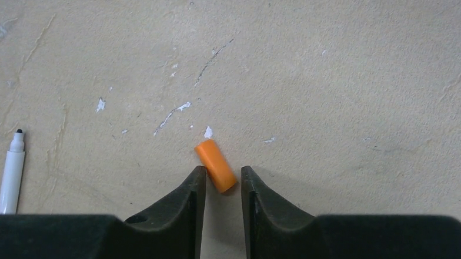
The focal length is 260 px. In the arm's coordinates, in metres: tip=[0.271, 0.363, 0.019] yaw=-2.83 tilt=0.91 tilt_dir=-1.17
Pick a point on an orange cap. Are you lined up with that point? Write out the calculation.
Orange cap: at (223, 178)
Spot straight below the gripper: (223, 171)
Offset right in the picture ≈ 0.001 m
Offset up in the picture ≈ -0.004 m
Picture right, in the arm's axes = (cos(yaw), sin(yaw)) = (cos(-2.83), sin(-2.83)) = (-0.952, -0.307)
Picture up, in the arm's axes = (-sin(yaw), cos(yaw)) = (0.307, -0.952)
Move = offset right · picture right + offset up · picture up = 0.001 · (-0.952, -0.307) + (-0.004) · (0.307, -0.952) = (-0.002, 0.004) m
Target = tip + move = (0.271, 0.363) + (-0.002, 0.004) = (0.269, 0.367) m
Distance to move = √((-0.002)² + 0.004²) = 0.004 m
Lined up (within 0.02 m)? 0.004 < 0.02, so yes
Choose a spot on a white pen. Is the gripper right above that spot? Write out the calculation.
White pen: at (16, 154)
Spot straight below the gripper: (223, 171)
Offset right in the picture ≈ -0.133 m
Offset up in the picture ≈ 0.010 m
Picture right, in the arm's axes = (cos(yaw), sin(yaw)) = (cos(-2.83), sin(-2.83)) = (-0.952, -0.307)
Picture up, in the arm's axes = (-sin(yaw), cos(yaw)) = (0.307, -0.952)
Move = offset right · picture right + offset up · picture up = -0.133 · (-0.952, -0.307) + 0.010 · (0.307, -0.952) = (0.130, 0.031) m
Target = tip + move = (0.271, 0.363) + (0.130, 0.031) = (0.401, 0.394) m
Distance to move = √(0.130² + 0.031²) = 0.134 m
Lined up (within 0.02 m)? 0.134 ≥ 0.02, so no
